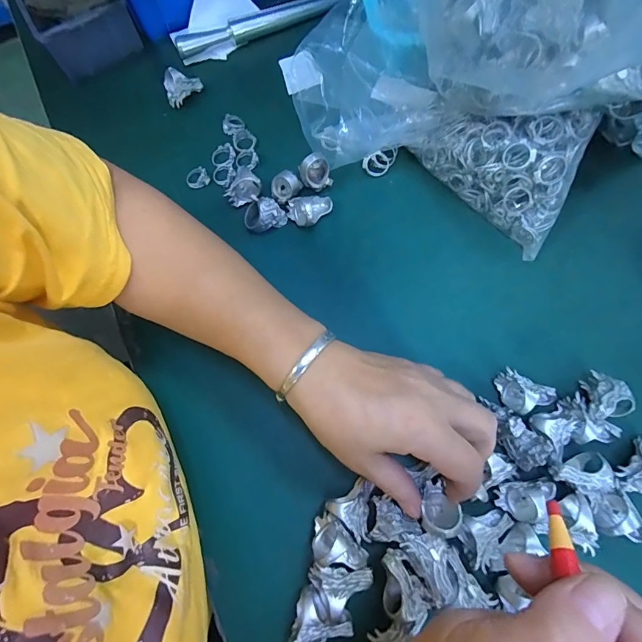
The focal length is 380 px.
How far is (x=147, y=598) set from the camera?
0.196 metres

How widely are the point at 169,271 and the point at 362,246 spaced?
6.65 inches

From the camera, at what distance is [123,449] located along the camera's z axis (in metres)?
0.204

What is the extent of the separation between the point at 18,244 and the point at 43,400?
0.233 ft

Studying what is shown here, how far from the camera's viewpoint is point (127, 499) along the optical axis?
0.206 m

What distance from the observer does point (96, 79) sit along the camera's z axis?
438 mm

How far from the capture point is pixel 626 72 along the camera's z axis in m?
0.236

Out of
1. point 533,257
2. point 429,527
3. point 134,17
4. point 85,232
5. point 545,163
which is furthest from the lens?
point 134,17

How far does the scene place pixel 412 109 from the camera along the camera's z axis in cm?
34.2

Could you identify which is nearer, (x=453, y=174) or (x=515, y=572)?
(x=515, y=572)

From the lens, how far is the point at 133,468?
209 mm

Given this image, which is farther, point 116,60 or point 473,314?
point 116,60

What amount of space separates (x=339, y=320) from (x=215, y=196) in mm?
172

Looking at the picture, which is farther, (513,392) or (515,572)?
(513,392)

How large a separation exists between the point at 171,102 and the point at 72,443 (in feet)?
1.184

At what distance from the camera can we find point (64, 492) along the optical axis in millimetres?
180

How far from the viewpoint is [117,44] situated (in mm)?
420

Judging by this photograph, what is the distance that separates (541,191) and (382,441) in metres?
0.234

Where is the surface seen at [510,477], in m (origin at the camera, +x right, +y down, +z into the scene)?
(0.127, 0.105, 0.256)

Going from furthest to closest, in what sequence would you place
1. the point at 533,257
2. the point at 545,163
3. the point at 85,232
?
the point at 533,257 → the point at 545,163 → the point at 85,232

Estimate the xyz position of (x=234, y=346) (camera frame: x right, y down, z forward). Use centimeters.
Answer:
(-5.4, 1.6, 23.6)

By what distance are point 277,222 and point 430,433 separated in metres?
0.224

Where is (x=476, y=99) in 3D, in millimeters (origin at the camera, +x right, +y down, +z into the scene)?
(115, -163, 281)
